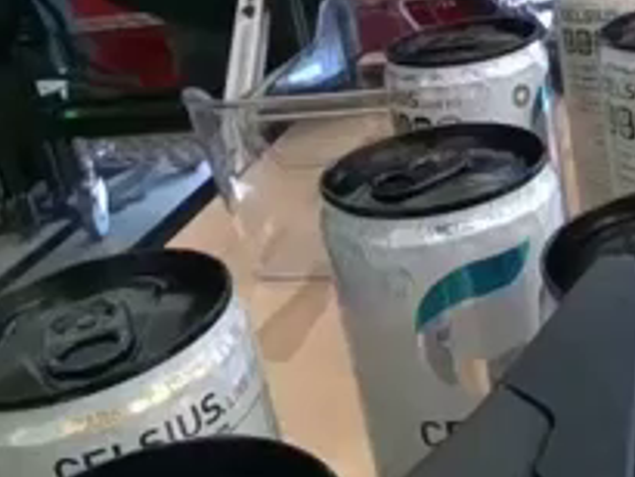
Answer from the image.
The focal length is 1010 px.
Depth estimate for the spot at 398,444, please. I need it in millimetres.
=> 251 mm.
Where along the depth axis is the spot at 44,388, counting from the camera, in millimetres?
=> 190 mm.
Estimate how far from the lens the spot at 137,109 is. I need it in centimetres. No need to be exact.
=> 97 cm.
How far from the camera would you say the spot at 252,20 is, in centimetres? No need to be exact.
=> 78 cm.
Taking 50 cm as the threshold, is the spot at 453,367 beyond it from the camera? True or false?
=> False.
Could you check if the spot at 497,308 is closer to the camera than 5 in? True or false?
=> False.
